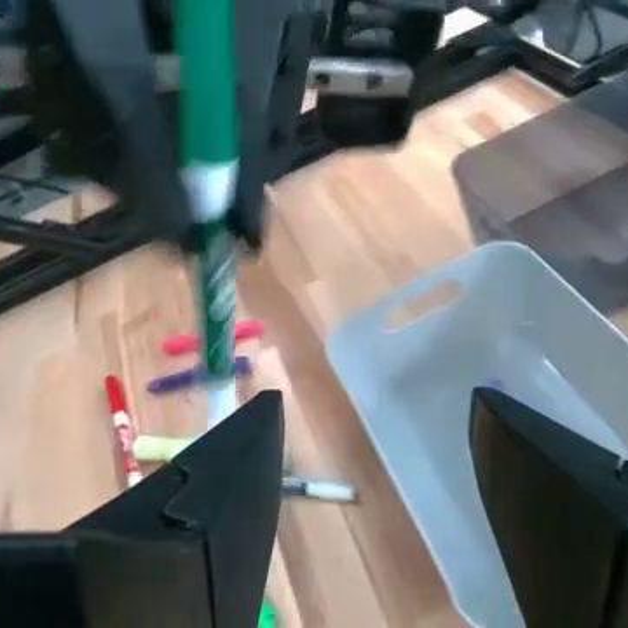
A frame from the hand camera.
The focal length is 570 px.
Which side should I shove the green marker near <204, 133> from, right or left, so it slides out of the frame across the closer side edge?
right
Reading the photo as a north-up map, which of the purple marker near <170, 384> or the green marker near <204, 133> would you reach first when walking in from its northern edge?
the green marker
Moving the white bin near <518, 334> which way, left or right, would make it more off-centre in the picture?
right
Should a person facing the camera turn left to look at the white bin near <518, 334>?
yes
